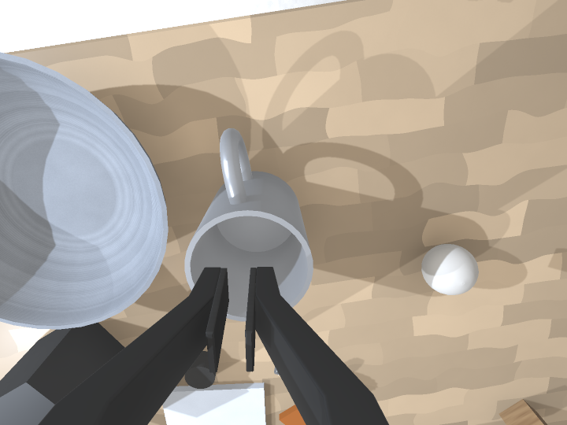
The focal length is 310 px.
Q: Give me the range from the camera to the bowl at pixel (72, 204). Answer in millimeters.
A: 233 millimeters
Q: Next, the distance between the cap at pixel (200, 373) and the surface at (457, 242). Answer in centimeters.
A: 25.1 centimeters
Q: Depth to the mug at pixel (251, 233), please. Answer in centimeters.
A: 24.7 centimeters
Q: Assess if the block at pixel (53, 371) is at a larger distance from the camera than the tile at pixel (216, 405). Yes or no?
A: no
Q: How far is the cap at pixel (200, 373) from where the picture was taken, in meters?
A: 0.279 meters
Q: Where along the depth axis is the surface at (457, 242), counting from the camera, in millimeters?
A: 262 millimeters
